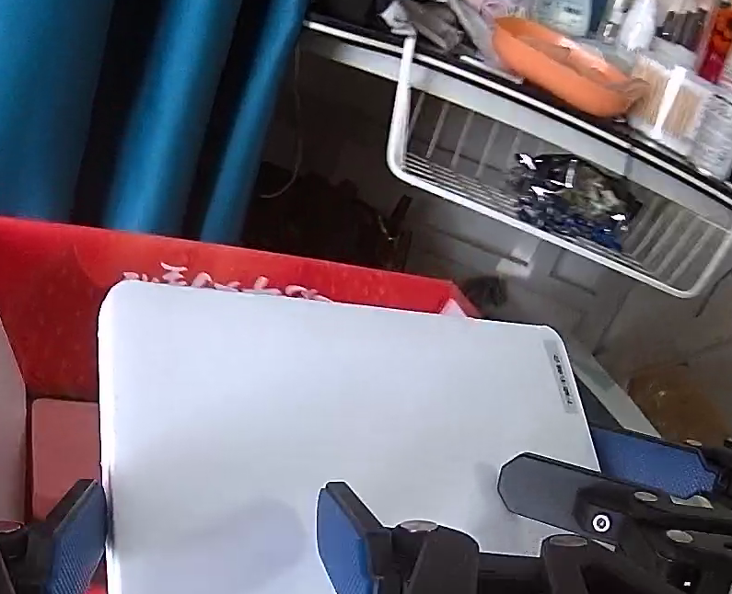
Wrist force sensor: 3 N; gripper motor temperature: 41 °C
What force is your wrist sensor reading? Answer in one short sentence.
My wrist force sensor reads 3 N.
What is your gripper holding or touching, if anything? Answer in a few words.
A flat white rectangular object
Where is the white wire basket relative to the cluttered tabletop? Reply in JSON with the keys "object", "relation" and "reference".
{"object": "white wire basket", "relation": "under", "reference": "cluttered tabletop"}
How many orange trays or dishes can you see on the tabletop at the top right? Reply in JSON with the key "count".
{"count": 1}
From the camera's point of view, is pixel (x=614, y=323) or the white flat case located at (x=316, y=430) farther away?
pixel (x=614, y=323)
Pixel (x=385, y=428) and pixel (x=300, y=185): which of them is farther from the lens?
pixel (x=300, y=185)
